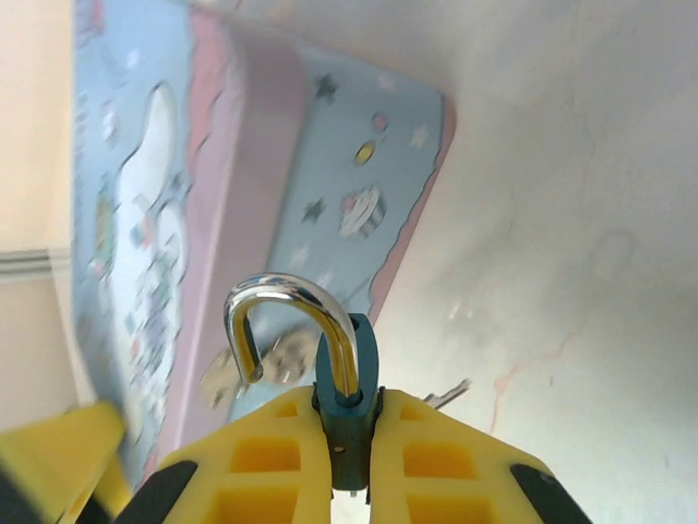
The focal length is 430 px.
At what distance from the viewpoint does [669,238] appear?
93 mm

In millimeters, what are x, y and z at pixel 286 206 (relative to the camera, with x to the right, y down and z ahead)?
(-14, -13, 101)

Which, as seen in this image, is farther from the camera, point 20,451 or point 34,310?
point 34,310

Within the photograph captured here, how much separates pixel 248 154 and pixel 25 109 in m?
0.568

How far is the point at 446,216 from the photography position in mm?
134

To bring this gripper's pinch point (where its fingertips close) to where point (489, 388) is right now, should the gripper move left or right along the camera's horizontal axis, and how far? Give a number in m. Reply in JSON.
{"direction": "right", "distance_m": 0.042}

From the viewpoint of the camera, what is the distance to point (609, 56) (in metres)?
0.098

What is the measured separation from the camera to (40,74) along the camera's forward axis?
467 mm

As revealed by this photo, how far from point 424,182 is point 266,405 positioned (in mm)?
82

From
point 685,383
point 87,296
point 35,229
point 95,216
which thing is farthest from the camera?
point 35,229

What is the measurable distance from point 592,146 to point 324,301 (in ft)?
0.259

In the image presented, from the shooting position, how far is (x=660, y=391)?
0.097 m

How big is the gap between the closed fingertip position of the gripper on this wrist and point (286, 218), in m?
0.048

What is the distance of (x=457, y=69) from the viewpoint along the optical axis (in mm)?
126

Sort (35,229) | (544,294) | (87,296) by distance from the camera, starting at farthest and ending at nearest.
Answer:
(35,229), (87,296), (544,294)

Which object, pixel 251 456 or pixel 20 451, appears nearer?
pixel 251 456

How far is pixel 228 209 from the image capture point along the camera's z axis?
0.298ft

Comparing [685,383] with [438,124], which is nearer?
[685,383]

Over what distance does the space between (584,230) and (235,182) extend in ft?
0.276

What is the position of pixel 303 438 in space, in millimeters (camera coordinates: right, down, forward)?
(-7, 29, 71)

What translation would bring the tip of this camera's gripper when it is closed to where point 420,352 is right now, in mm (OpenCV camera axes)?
(24, -3, 53)

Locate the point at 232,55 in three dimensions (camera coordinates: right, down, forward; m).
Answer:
(-0.021, -0.039, 0.080)

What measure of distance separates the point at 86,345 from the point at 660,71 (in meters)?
0.226

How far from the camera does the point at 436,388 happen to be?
143 mm

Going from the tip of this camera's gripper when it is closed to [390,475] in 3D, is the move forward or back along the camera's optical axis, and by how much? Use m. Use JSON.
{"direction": "back", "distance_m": 0.033}

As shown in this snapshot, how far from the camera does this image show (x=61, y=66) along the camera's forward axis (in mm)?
466

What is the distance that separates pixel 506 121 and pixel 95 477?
0.175 meters
